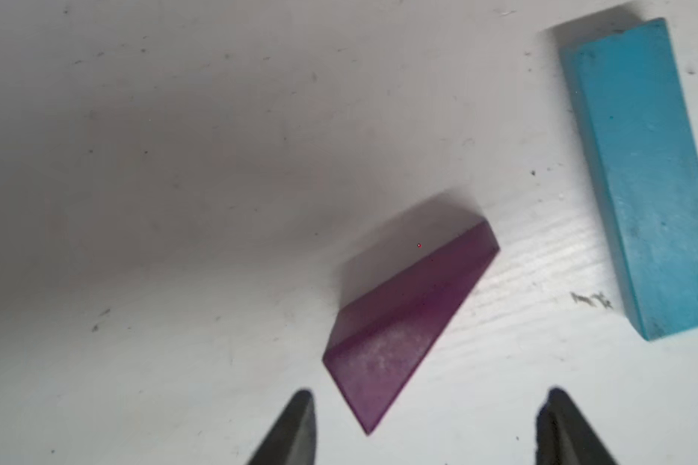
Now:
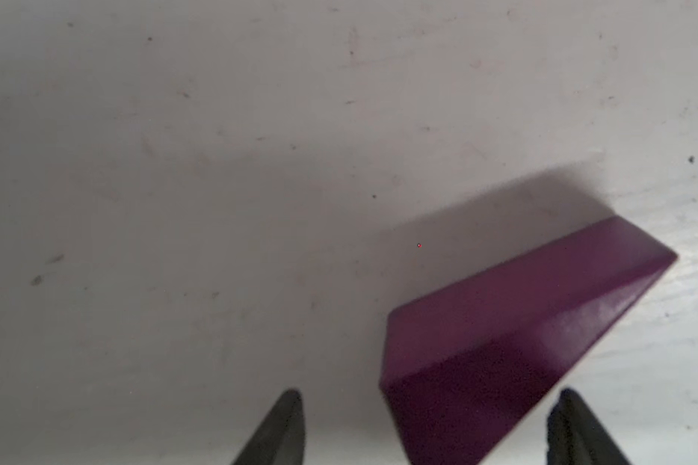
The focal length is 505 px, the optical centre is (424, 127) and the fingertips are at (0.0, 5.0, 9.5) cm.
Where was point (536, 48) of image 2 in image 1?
[411, 114]
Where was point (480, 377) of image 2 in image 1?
[391, 342]
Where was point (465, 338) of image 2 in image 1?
[377, 320]
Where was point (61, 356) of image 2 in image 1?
[119, 377]
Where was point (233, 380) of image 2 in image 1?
[239, 375]
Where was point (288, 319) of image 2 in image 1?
[270, 327]
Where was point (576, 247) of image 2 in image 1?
[455, 247]
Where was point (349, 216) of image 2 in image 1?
[301, 250]
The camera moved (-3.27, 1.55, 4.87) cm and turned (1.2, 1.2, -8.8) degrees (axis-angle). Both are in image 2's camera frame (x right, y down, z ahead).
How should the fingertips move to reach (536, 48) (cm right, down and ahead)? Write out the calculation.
In image 1: (411, 114)
Lens distortion: small
With the camera's turn undone = (411, 114) rotated by (-1.2, -1.2, 8.8) degrees = (402, 122)
Shift in x = 402 - 536 = -134 px
Pixels from centre = 402 - 424 = -22 px
Depth = (focal length * move right - pixels from centre * move ahead) / shift = (505 * (-3.27) - (-22) * 4.87) / (-134) = (-1651.35 - (-107.14)) / (-134) = -1544.21 / (-134) = 11.5 cm
Right of the camera = (x - centre x) * depth / focal length = (536 - 424) * 11.5 / 505 = 2.6 cm
Down from the camera = (y - centre y) * depth / focal length = (48 - 127) * 11.5 / 505 = -1.8 cm
Offset = (right, down, depth) - fingertips = (2.6, -1.8, 11.5) - (0.0, 5.0, 9.5) = (2.6, -6.8, 2.0) cm
Would the fingertips close on that exact spot? no
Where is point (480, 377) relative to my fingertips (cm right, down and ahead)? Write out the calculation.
In image 1: (391, 342)
Lens distortion: small
With the camera's turn undone = (391, 342) rotated by (-1.2, -1.2, 8.8) degrees = (346, 347)
Shift in x = 346 - 480 = -134 px
Pixels from centre = 346 - 424 = -78 px
Depth = (focal length * move right - pixels from centre * move ahead) / shift = (505 * (-3.27) - (-78) * 4.87) / (-134) = (-1651.35 - (-379.86)) / (-134) = -1271.49 / (-134) = 9.5 cm
Right of the camera ~ 1.0 cm
Down from the camera ~ 4.4 cm
Offset = (right, down, depth) - fingertips = (1.0, 4.4, 9.5) - (0.0, 5.0, 9.5) = (1.0, -0.6, 0.0) cm
Would the fingertips close on that exact spot? yes
